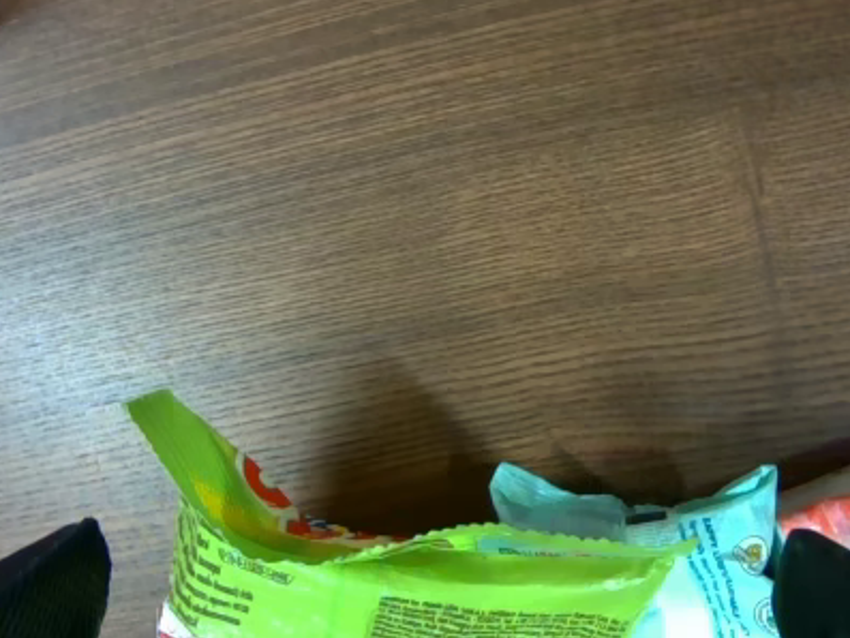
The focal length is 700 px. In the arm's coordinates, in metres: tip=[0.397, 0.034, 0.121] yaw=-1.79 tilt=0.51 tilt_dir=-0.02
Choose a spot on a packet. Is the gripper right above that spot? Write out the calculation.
Packet: at (315, 606)
Where the gripper would land: (486, 443)
Gap right in the picture ≈ -0.036 m
Gap up in the picture ≈ -0.030 m
Picture right, in the arm's axes = (cos(yaw), sin(yaw)) = (cos(-1.79), sin(-1.79)) = (-0.217, -0.976)
Picture up, in the arm's axes = (-sin(yaw), cos(yaw)) = (0.976, -0.217)
Move = gap right × picture right + gap up × picture up = -0.036 × (-0.217, -0.976) + (-0.030) × (0.976, -0.217) = (-0.021, 0.042) m
New position = tip + move = (0.397, 0.034) + (-0.021, 0.042) = (0.376, 0.076) m
Length of the move = √((-0.021)² + 0.042²) = 0.047 m
Lined up (within 0.02 m)? 0.047 ≥ 0.02, so no
